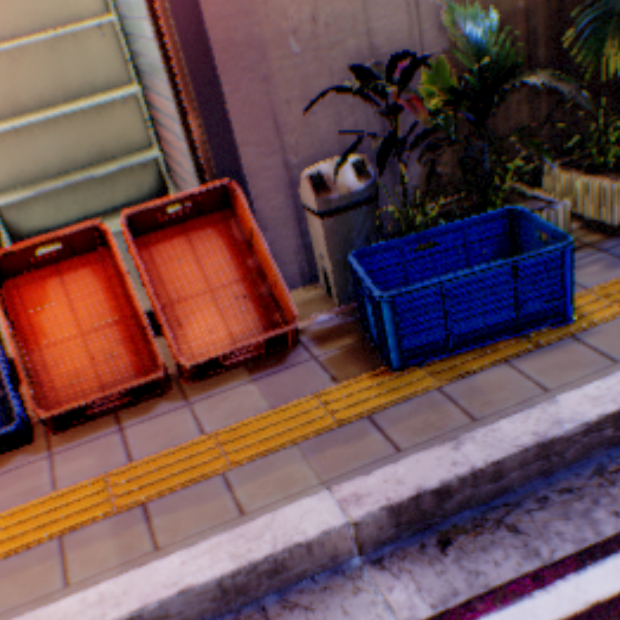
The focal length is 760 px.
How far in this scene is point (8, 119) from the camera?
260 inches

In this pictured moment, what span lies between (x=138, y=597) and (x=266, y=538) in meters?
0.49

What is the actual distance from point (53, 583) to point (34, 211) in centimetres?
478

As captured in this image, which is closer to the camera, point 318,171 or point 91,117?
point 318,171

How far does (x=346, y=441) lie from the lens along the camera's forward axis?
10.2 ft

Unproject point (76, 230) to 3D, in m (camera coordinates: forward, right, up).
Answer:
(4.00, -1.18, 0.36)

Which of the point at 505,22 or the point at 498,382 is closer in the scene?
the point at 498,382

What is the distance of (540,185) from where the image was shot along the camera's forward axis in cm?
508

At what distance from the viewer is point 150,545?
277 cm

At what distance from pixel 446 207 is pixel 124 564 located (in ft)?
9.49

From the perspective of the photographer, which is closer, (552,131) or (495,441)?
(495,441)

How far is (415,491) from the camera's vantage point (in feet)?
8.95

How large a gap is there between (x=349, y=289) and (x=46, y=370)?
1675mm

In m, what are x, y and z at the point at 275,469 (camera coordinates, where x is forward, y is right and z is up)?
(3.05, -0.14, -0.67)

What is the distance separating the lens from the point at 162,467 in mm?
3229

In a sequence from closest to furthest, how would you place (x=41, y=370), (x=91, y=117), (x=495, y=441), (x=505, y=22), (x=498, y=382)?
(x=495, y=441)
(x=498, y=382)
(x=41, y=370)
(x=505, y=22)
(x=91, y=117)

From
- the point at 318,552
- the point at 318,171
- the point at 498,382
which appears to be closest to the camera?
the point at 318,552

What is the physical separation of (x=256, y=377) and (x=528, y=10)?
2674 mm

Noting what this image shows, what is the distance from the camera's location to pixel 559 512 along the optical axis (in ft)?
8.97

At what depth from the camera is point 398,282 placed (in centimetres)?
405

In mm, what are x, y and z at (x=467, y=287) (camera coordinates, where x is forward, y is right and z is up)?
(3455, 711, 71)

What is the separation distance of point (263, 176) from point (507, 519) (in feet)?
8.09

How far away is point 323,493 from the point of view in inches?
112
